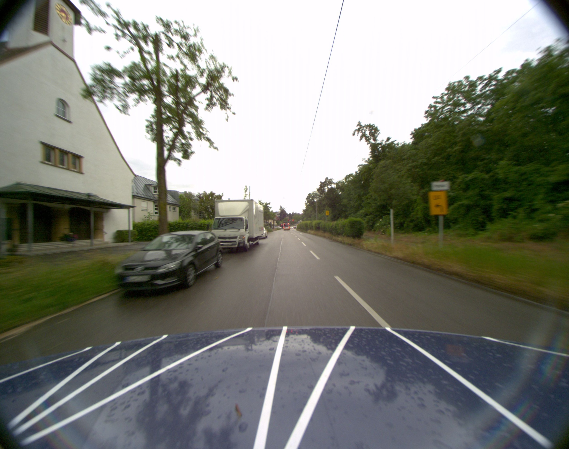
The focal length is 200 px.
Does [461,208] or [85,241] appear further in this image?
[85,241]

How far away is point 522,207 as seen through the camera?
37.1 feet

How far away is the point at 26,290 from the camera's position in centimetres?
393

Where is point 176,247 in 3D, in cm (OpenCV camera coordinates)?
(-394, 74, 723)

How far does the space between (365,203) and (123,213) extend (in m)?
28.9

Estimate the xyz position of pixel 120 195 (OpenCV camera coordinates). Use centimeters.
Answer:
(-1469, -281, 1779)

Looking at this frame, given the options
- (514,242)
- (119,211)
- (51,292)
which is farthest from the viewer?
(119,211)

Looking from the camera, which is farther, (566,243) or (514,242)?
(514,242)

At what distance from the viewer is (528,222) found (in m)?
10.2

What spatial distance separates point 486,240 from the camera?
1101cm

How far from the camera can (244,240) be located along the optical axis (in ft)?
37.6

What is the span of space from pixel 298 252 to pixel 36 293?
9.58 m

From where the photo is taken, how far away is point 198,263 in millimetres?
5753

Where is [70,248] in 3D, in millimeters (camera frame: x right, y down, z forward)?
(-14091, 1397, 13102)

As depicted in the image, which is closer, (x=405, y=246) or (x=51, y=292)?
(x=51, y=292)

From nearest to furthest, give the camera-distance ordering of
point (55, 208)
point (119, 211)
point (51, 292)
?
point (51, 292)
point (55, 208)
point (119, 211)

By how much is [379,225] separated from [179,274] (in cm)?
2197

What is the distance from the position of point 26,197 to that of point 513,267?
19231 mm

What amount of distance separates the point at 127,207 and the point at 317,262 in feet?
52.6

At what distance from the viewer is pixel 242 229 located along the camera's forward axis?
1159cm

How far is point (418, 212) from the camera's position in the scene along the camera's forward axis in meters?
17.7

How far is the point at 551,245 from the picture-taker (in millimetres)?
8571

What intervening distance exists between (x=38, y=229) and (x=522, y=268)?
21643mm
